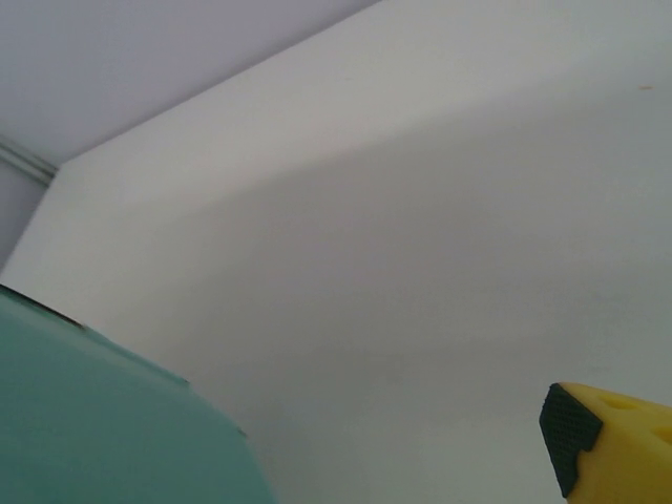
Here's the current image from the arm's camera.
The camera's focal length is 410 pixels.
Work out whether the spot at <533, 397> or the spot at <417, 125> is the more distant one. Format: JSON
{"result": "spot at <417, 125>"}
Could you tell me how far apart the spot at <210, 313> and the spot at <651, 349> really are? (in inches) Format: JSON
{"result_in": 11.1}
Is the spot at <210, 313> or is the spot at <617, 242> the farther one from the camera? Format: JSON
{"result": "spot at <210, 313>"}
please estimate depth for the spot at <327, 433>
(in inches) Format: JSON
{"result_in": 9.0}
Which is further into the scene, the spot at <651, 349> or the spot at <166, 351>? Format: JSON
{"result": "spot at <166, 351>"}
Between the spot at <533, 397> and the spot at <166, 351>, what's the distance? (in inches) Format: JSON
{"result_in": 10.8}
